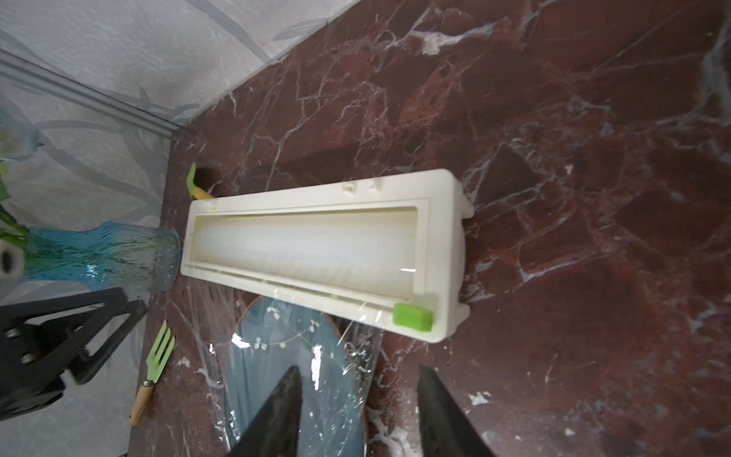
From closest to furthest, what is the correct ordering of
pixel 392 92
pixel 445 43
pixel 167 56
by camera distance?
pixel 445 43, pixel 392 92, pixel 167 56

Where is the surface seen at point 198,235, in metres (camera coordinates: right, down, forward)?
(-0.201, 0.007, 0.327)

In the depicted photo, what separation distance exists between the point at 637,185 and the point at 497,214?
0.254ft

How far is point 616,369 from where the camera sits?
0.497ft

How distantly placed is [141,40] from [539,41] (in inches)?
22.85

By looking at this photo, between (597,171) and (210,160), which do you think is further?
(210,160)

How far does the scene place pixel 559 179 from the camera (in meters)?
0.179

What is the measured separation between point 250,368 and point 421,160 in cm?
31.6

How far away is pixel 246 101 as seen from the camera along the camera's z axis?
17.74 inches

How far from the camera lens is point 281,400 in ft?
0.247

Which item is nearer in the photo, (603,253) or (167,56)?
(603,253)

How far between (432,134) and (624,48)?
0.131 meters

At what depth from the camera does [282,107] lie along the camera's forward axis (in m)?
0.385

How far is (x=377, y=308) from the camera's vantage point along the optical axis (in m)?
0.161

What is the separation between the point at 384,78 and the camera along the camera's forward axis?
0.919 ft

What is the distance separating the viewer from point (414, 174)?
0.159 meters

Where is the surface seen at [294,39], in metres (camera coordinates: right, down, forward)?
(-0.101, -0.288, 0.416)
